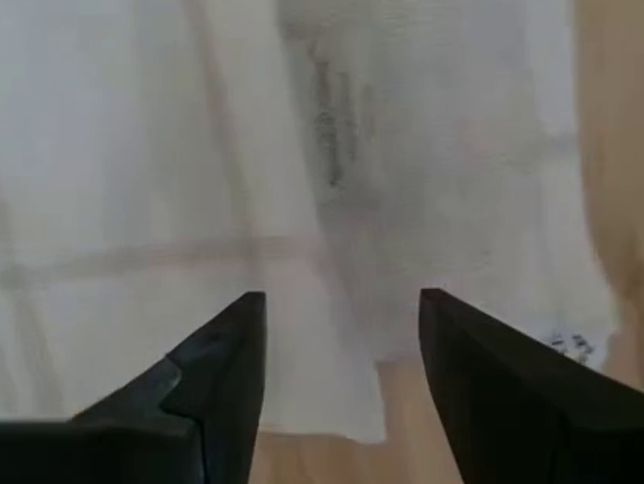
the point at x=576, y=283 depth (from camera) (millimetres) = 150
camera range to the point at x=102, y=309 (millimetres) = 145
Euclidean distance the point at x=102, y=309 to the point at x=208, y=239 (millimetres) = 38
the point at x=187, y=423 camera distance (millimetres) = 56
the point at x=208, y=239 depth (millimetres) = 142
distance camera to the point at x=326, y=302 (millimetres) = 148
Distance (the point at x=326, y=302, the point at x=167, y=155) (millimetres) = 61
